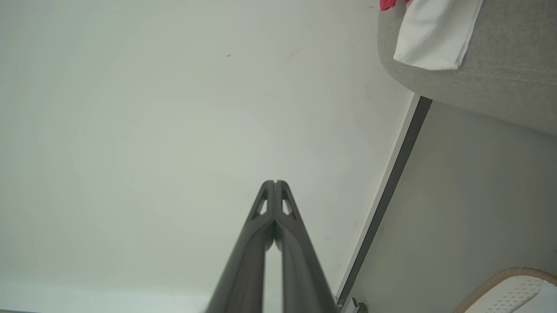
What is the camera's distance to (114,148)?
63.0 centimetres

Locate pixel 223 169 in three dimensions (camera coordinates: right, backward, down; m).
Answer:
(-0.176, -0.678, -0.015)

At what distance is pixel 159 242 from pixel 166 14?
750 mm

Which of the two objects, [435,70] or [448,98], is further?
[448,98]

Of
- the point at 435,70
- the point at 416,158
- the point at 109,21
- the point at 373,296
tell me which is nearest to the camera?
the point at 435,70

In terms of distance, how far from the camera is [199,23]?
0.495 metres

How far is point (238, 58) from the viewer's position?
1.751 ft

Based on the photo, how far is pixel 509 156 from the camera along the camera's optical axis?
1.341 ft

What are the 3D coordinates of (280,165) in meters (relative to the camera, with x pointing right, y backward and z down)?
(0.008, -0.676, -0.029)

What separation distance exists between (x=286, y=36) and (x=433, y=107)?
18.63 inches

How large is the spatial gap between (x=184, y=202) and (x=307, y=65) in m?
0.585

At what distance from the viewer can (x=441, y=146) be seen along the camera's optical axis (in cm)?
58.6

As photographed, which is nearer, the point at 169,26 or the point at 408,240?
the point at 169,26

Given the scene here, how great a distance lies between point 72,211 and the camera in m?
0.726

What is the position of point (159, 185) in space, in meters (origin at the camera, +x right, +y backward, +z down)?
(-0.396, -0.697, 0.036)

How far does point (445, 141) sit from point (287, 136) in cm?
44.1

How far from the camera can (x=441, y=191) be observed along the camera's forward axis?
576 mm

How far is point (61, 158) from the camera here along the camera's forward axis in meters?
0.632

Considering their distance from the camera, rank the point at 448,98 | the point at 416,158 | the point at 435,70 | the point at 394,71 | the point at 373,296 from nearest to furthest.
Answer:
the point at 435,70 < the point at 448,98 < the point at 394,71 < the point at 416,158 < the point at 373,296

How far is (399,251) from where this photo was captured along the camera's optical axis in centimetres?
72.0

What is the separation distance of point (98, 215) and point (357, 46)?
99.7cm

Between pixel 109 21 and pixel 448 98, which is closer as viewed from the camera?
pixel 448 98

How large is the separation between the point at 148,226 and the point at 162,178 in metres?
0.226
